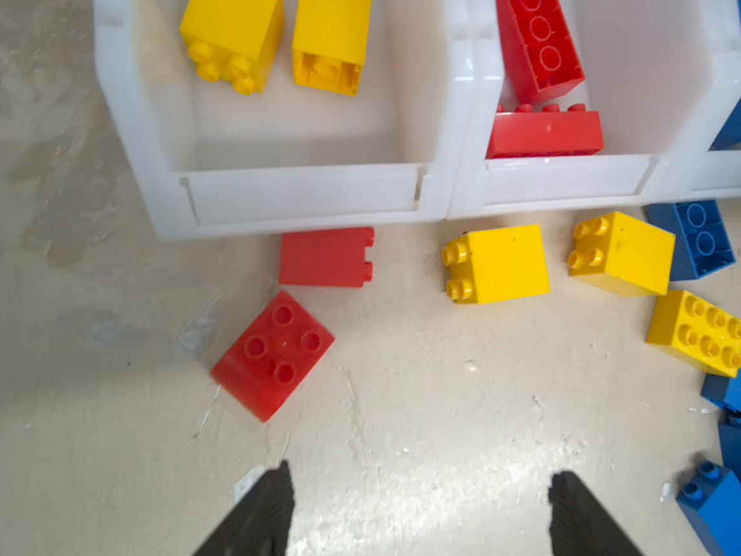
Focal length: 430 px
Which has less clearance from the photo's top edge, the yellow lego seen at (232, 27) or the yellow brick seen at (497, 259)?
The yellow lego.
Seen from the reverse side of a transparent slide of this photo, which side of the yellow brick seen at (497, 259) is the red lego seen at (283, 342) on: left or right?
Right.
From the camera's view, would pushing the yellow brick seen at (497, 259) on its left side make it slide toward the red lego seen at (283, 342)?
No.
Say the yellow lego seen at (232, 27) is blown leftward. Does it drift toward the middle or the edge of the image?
The edge.
